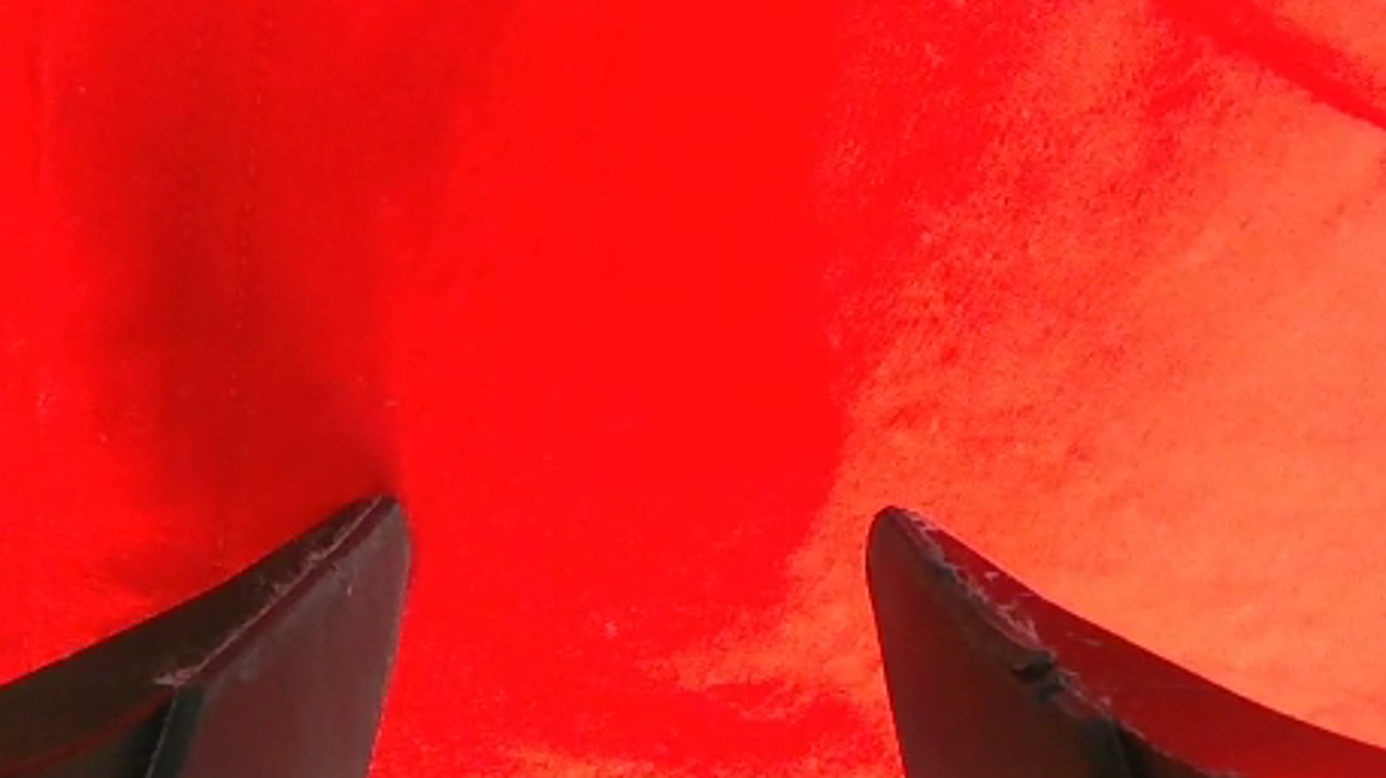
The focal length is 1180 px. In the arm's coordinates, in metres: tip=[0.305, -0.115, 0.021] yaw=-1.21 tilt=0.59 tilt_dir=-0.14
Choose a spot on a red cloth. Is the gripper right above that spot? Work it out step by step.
Red cloth: at (664, 116)
Spot straight below the gripper: (606, 508)
Error right in the picture ≈ 0.007 m
Error up in the picture ≈ 0.052 m
Picture right, in the arm's axes = (cos(yaw), sin(yaw)) = (cos(-1.21), sin(-1.21)) = (0.353, -0.936)
Picture up, in the arm's axes = (-sin(yaw), cos(yaw)) = (0.936, 0.353)
Move = error right · picture right + error up · picture up = 0.007 · (0.353, -0.936) + 0.052 · (0.936, 0.353) = (0.051, 0.012) m
Goal = tip + move = (0.305, -0.115) + (0.051, 0.012) = (0.356, -0.103) m
Length of the move = √(0.051² + 0.012²) = 0.052 m
Lined up (within 0.02 m)? 0.052 ≥ 0.02, so no
